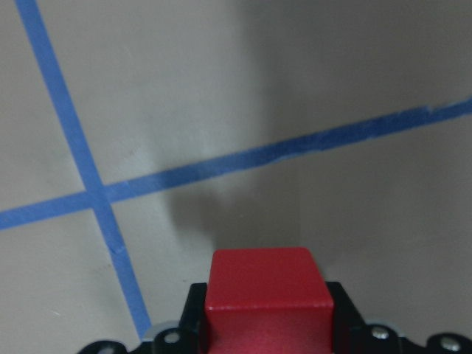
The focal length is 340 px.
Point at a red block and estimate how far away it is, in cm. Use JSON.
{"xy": [269, 302], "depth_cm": 12.7}
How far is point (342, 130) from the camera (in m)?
0.174
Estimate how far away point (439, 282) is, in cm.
19.3
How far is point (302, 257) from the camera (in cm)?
15.9
